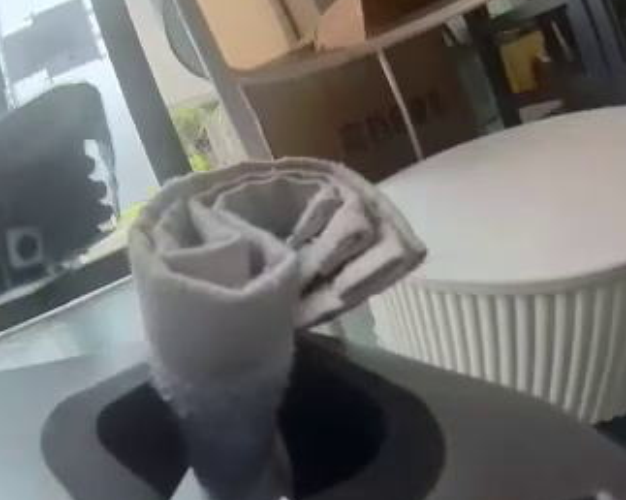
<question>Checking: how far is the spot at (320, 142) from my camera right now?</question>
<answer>59.7 cm</answer>
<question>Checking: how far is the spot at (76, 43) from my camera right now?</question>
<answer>95.1 cm</answer>
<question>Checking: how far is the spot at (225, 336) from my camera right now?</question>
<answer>7.1 cm</answer>
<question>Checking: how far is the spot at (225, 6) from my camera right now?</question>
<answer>128.8 cm</answer>
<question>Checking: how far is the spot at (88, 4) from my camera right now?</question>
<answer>91.7 cm</answer>
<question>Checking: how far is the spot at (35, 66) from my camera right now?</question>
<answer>87.4 cm</answer>
